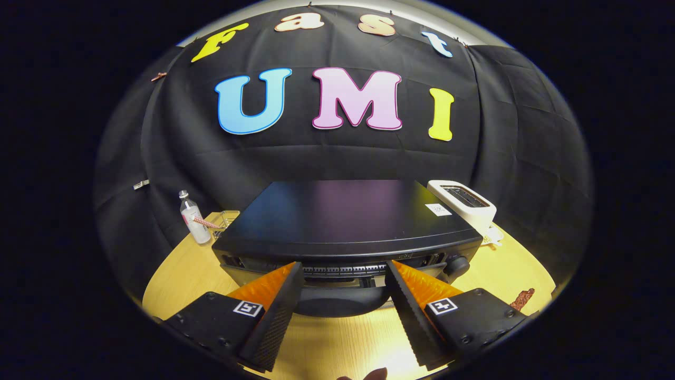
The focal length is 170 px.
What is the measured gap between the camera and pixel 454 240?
6.24 inches

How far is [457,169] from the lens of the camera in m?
0.774

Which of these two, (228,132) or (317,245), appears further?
(228,132)

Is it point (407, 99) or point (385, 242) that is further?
point (407, 99)

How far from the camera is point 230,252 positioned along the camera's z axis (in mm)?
144

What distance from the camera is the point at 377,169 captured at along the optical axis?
691mm

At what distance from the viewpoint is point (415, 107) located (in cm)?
59.3

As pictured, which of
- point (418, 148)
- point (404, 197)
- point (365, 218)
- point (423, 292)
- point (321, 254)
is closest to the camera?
point (423, 292)

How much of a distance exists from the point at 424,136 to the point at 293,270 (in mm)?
767

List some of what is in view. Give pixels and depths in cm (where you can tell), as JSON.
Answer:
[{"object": "wooden table", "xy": [173, 279]}, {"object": "white toaster", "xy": [463, 203], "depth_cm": 32.0}, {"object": "little clear box", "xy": [227, 218]}, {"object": "round knob", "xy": [457, 263], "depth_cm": 16.1}, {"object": "toaster oven", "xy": [343, 216], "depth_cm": 21.2}, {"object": "small clear bottle", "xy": [189, 216]}]

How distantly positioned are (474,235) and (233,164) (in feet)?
2.455

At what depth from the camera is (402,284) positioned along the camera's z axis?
0.099m

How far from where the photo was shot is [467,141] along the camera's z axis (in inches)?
27.90

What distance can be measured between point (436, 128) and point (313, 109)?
0.549m

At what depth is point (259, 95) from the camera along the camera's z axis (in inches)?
18.95

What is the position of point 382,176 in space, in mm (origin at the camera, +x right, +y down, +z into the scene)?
(167, -99, 708)

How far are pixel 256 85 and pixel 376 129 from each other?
51.5 cm

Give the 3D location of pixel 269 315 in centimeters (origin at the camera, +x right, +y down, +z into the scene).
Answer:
(-3.8, 7.0, 6.3)
